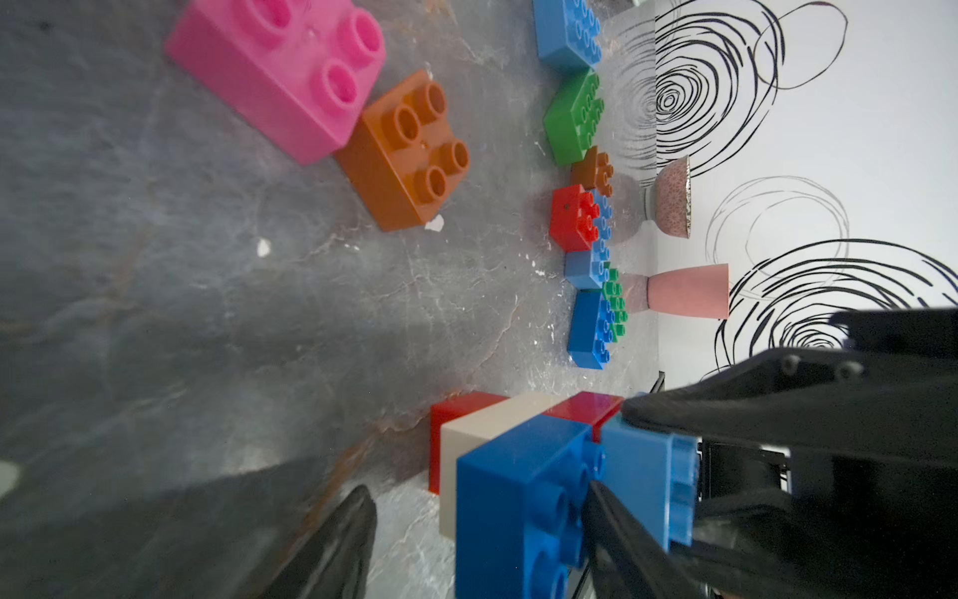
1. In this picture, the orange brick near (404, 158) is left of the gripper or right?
left
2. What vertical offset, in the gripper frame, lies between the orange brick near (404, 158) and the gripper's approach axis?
80 millimetres up
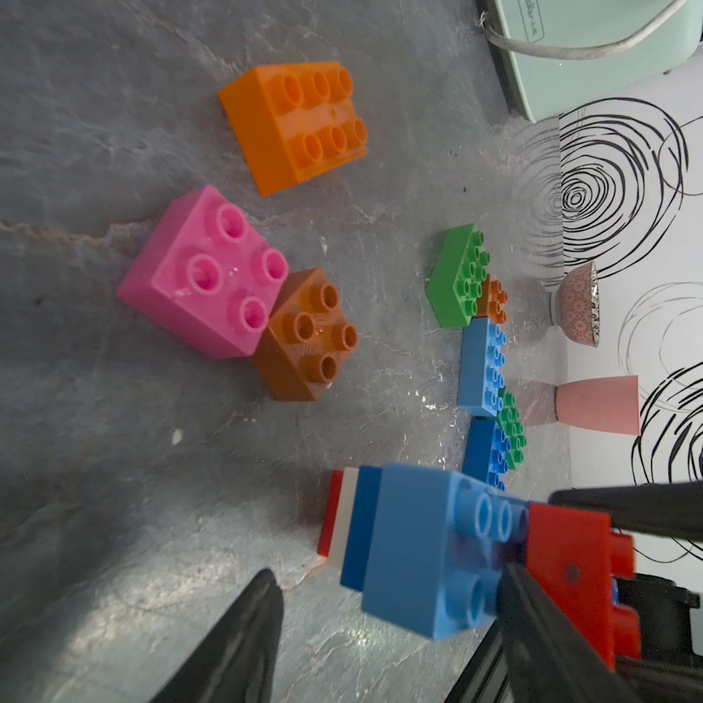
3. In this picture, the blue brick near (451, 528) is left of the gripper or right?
right
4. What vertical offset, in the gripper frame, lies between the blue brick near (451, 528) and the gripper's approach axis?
13 millimetres up
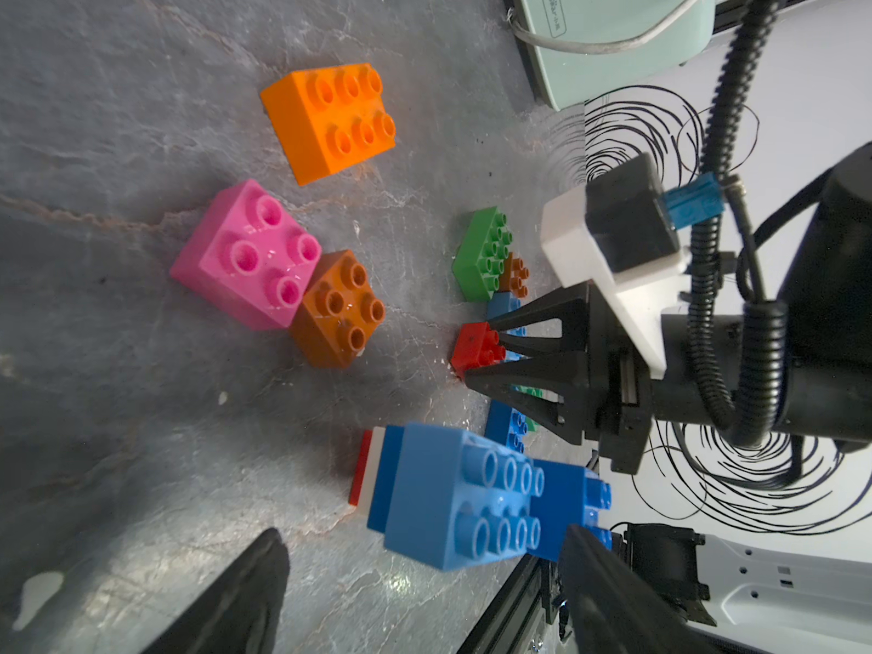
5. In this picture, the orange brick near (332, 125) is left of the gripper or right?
left
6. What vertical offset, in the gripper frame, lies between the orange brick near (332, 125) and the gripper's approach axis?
90 millimetres up
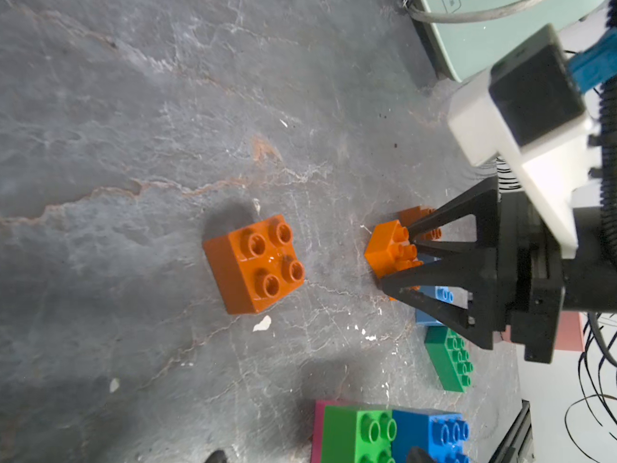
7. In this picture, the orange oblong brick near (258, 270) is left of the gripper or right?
left
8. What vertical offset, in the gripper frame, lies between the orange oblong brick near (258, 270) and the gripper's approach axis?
33 millimetres up
